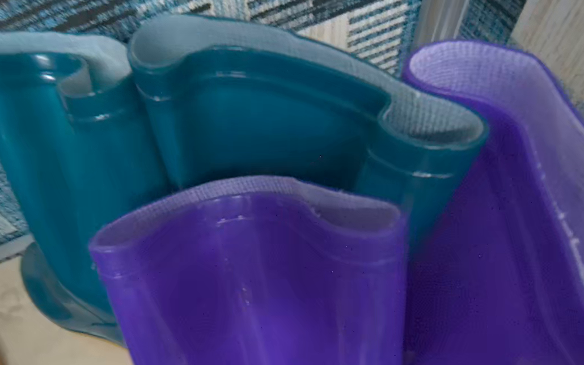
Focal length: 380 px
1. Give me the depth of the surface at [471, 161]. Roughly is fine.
~15 cm
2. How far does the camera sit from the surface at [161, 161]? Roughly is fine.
~20 cm
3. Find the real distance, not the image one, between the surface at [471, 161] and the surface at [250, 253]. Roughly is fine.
~10 cm
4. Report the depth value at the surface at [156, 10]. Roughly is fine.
~36 cm
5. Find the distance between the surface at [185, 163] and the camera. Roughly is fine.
~20 cm
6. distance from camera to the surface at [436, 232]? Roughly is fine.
~17 cm
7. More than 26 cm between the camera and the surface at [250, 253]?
nope
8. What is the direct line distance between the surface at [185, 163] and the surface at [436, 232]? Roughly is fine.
~12 cm
